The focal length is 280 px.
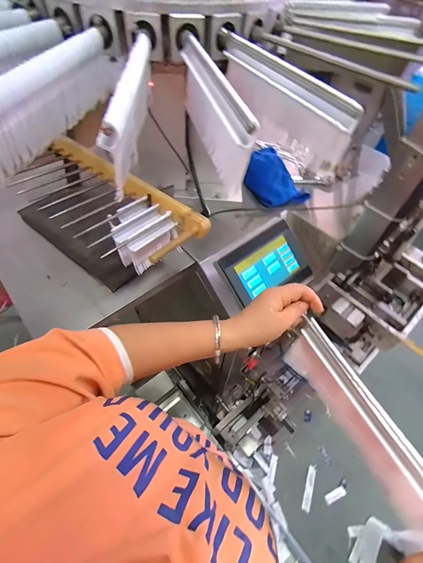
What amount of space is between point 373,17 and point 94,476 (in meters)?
0.76

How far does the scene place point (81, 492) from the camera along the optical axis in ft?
0.67

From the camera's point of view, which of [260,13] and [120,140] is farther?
[260,13]

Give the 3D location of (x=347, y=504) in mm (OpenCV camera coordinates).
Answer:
(543, 896, 1126)

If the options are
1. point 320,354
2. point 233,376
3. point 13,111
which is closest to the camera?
point 13,111

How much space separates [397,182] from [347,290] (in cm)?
35.5

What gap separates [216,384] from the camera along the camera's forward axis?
1.16 metres

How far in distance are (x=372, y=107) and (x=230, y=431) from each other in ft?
3.05

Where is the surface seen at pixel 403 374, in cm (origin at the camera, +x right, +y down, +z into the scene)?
(99.4, 48.2, 145.7)

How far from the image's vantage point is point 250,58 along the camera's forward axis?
344 millimetres

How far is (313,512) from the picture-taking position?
1.12m

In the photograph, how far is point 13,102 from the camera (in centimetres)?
23.6

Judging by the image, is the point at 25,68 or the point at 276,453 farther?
the point at 276,453

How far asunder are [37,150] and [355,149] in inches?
25.97

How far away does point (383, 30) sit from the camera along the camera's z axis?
0.48 meters

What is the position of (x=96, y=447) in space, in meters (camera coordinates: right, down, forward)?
(-0.095, 0.138, 0.233)

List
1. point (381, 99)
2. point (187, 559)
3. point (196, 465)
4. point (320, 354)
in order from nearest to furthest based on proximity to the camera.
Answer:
point (187, 559) < point (196, 465) < point (320, 354) < point (381, 99)

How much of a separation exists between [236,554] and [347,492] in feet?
4.06

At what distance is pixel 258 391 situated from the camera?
99.4 centimetres

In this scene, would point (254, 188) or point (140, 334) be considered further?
point (254, 188)

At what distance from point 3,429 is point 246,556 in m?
0.22

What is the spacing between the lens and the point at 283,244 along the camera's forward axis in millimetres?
624

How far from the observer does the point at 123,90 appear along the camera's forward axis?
0.24 metres
